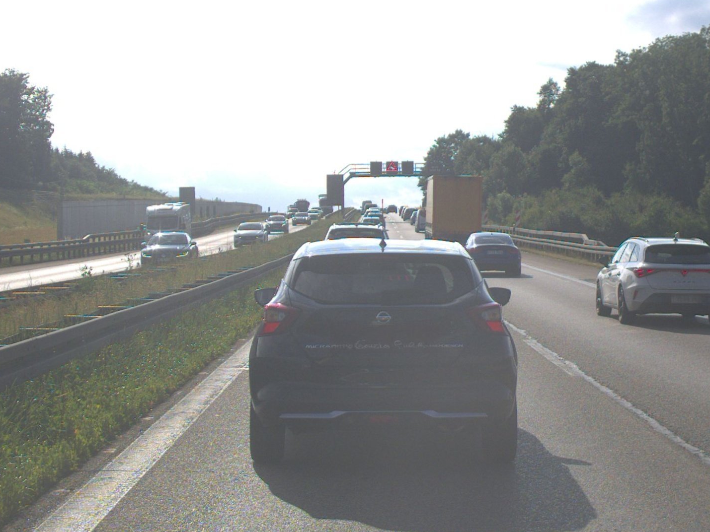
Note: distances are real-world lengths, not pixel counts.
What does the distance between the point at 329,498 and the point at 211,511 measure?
0.80 metres

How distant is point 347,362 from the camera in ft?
33.7

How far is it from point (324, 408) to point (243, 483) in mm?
671

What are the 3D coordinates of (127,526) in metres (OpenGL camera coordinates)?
(-1.17, -1.34, -8.83)

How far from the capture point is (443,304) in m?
10.5

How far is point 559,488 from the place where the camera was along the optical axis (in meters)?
10.3

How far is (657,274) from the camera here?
27260 mm

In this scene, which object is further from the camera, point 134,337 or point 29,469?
point 134,337

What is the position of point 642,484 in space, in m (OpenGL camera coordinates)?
(1.75, -1.33, -10.37)

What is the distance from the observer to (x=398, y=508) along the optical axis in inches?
375

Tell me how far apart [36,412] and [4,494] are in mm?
759

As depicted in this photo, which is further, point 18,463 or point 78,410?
point 78,410

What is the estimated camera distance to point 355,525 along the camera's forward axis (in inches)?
351

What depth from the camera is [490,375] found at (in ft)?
34.5

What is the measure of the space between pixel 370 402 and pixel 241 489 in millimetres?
965

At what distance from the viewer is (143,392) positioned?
1410 cm

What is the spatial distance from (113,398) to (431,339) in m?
3.57

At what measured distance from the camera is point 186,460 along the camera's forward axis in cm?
1131

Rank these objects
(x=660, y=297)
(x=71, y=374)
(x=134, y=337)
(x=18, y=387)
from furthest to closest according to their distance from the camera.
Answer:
(x=660, y=297), (x=134, y=337), (x=71, y=374), (x=18, y=387)

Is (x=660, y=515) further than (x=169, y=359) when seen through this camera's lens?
No

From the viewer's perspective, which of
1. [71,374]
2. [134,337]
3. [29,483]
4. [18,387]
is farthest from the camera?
[134,337]

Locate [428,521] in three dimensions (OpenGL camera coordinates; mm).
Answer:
(387, -1343, -9015)

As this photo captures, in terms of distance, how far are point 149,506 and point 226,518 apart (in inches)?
23.5
